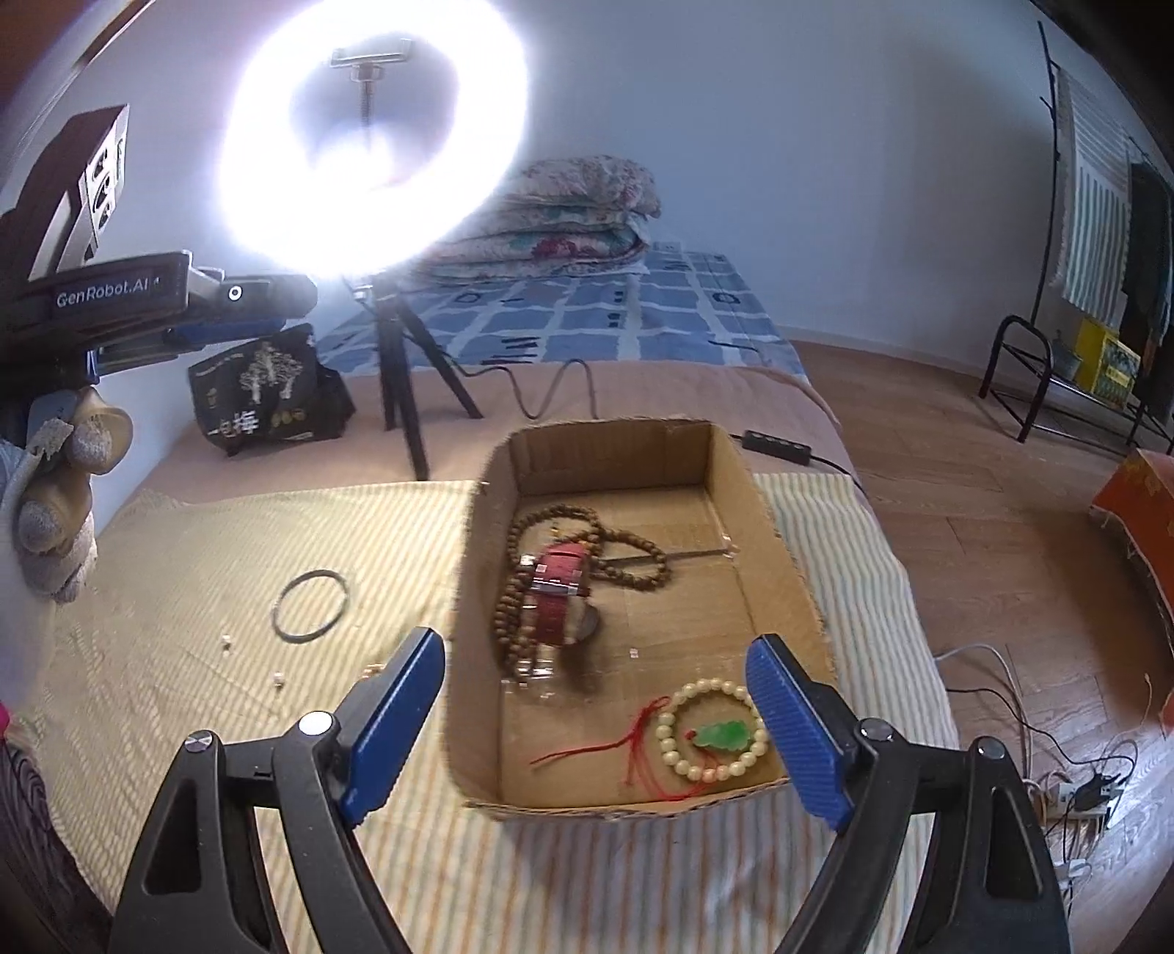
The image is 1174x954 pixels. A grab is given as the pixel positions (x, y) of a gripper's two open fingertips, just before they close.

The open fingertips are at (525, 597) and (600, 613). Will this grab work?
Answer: Yes

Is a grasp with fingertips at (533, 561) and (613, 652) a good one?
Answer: Yes

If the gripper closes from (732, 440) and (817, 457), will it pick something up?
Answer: Yes

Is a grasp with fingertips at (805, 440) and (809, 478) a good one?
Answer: Yes

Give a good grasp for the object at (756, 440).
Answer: [[731, 443], [817, 457]]

